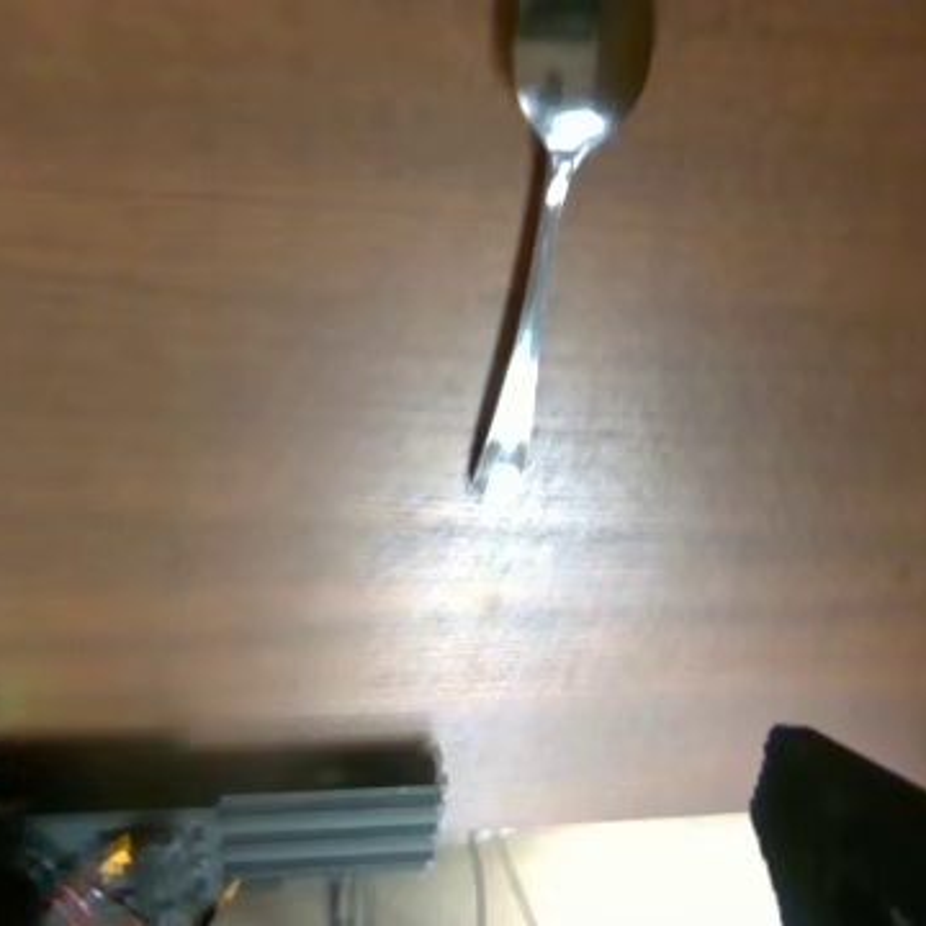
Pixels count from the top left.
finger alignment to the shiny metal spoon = 0.07 m to the right / 0.08 m up
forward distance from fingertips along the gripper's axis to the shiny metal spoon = 0.19 m
